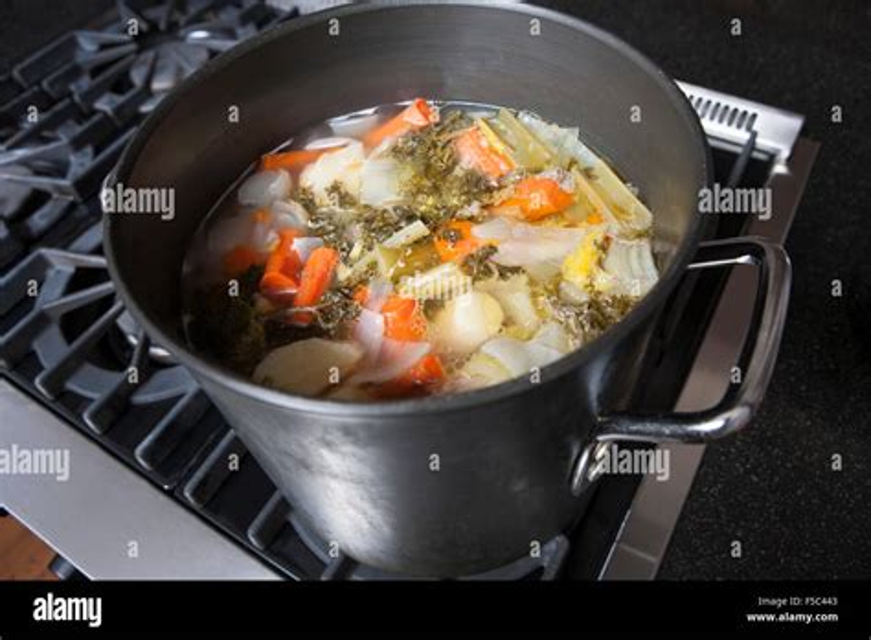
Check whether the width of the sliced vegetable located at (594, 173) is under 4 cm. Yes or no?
yes
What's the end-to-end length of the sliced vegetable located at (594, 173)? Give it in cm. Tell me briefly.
Somewhere around 9.1 cm.
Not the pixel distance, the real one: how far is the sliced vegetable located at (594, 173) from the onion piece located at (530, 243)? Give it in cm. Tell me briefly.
Approximately 6.4 cm.
